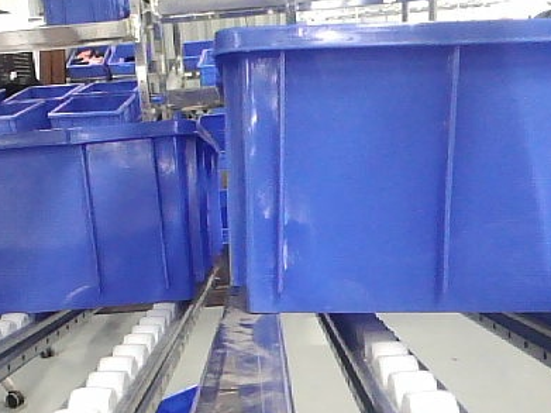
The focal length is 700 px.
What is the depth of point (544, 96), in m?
0.414
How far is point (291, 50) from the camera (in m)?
0.406
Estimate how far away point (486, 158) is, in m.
0.424
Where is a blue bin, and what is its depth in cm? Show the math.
Position in the image: (433, 167)
Edge pixels: (448, 23), (450, 311)
Span in pixels = sqrt((450 - 448)**2 + (311 - 23)**2) = 288 px
Physical span ~ 17.5 cm
Distance from the camera = focal length * physical span / span in pixels = 700 * 17.5 / 288 = 42.5 cm
